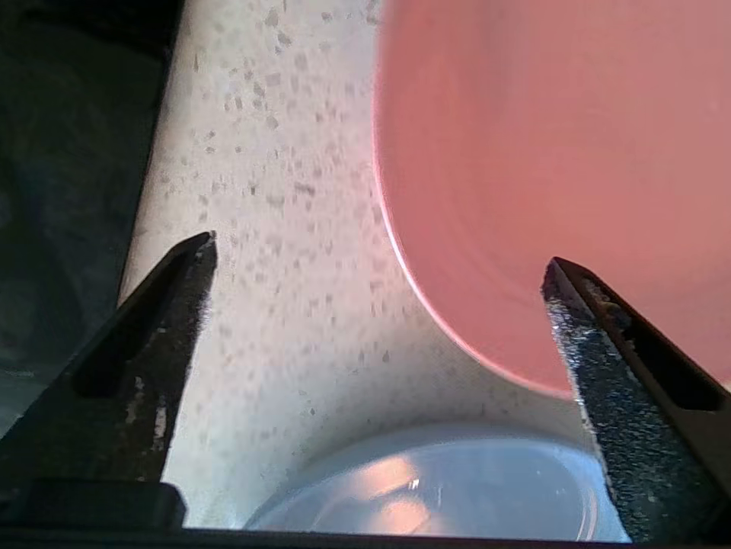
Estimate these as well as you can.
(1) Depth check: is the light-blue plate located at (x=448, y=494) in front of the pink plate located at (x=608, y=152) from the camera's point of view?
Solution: No.
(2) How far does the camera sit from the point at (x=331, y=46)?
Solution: Approximately 14.2 cm.
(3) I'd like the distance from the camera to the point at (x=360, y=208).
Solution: Approximately 16.5 cm.
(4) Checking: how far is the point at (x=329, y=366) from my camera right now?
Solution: Approximately 18.9 cm.
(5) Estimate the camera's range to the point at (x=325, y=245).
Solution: Approximately 16.9 cm.
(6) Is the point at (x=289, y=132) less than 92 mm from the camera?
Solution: No.
